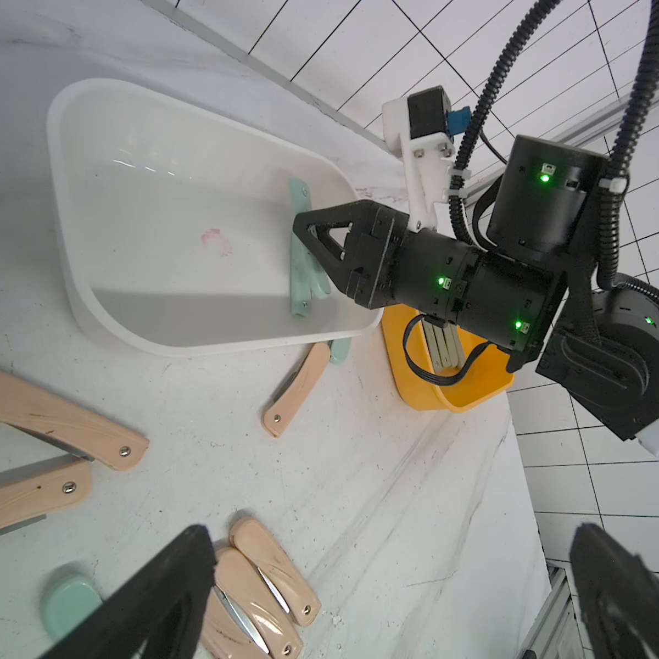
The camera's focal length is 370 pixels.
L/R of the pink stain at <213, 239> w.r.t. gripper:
Left
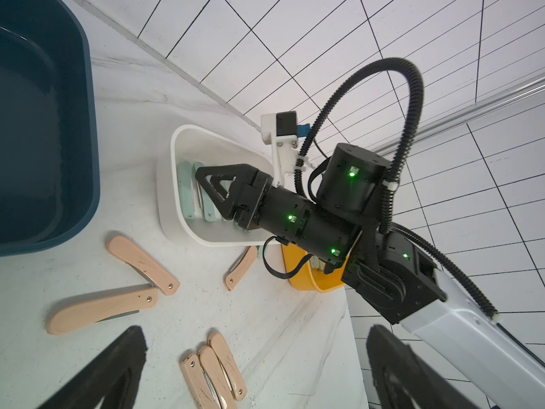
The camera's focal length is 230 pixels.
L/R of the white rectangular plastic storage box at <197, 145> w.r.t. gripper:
Left
